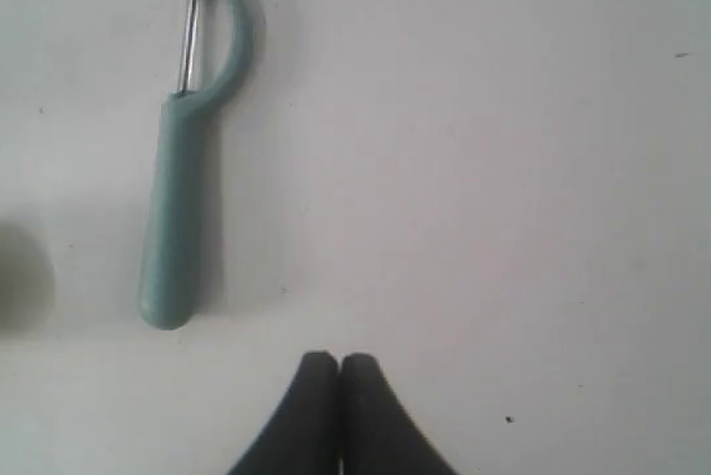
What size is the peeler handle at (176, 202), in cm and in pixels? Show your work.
True size ≈ 10.2 cm
Opposite edges: (165, 329), (186, 96)
Apparent size = √((186 − 165)² + (329 − 96)²) = 234 px
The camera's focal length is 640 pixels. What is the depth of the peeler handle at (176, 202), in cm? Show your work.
Depth = focal length × true size / apparent size = 640 × 10.2 / 234 = 27.9 cm
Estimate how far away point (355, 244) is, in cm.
28.3
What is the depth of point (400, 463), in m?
0.081
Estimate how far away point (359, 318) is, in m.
0.282
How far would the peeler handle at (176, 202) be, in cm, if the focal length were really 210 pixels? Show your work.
Depth = focal length × true size / apparent size = 210 × 10.2 / 234 = 9.2 cm
